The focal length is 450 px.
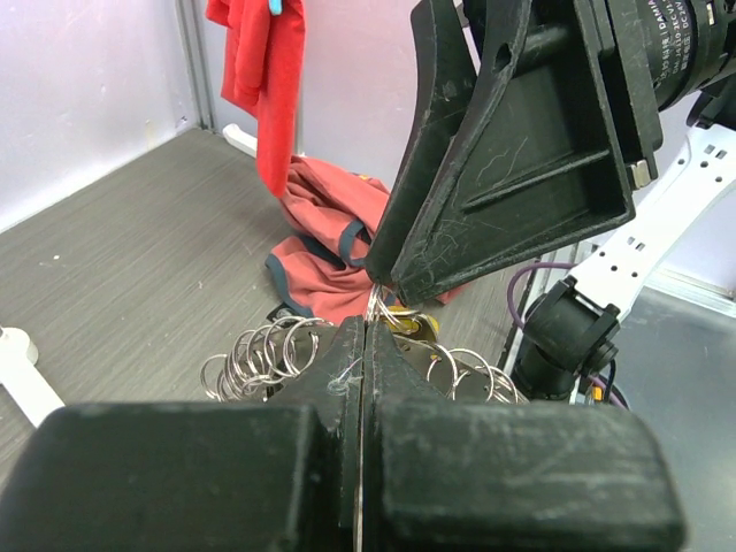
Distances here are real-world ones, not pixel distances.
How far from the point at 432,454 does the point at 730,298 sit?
0.83m

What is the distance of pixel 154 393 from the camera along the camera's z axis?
1.598 ft

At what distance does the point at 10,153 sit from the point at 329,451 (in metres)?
0.81

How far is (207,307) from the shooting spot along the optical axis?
1.894 feet

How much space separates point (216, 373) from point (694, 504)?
52.1cm

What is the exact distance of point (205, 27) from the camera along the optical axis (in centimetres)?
80.4

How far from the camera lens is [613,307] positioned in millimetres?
422

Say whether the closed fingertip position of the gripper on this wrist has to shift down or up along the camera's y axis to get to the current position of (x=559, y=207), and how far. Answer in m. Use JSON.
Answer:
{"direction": "up", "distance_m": 0.041}

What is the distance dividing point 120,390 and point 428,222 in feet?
1.54

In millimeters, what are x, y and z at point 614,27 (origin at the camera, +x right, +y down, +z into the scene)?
(74, -75, 134)

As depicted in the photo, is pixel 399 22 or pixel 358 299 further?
pixel 399 22

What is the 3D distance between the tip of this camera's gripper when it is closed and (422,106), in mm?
97

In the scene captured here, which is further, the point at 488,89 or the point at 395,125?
the point at 395,125

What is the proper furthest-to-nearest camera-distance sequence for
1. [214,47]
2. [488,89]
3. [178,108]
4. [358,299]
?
[178,108] → [214,47] → [358,299] → [488,89]

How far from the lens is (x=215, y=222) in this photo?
0.70m

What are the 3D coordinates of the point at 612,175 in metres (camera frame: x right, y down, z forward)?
(0.078, -0.033, 0.142)

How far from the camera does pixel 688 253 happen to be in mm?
666

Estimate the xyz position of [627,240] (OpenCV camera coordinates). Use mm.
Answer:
(248, -36, 427)

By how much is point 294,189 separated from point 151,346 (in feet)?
0.91

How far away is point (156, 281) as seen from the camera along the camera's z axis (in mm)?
601

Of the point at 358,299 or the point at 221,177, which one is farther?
the point at 221,177

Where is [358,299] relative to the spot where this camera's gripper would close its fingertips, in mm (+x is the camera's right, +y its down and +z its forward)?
(-11, 11, 445)

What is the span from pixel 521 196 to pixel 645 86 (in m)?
0.05

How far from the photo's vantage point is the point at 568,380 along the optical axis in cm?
49.1

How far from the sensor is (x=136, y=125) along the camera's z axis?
0.81 metres

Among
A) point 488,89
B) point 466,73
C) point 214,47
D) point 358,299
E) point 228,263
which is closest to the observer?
point 488,89

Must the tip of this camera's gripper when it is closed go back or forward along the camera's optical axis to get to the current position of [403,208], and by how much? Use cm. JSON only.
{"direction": "forward", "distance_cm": 2.9}
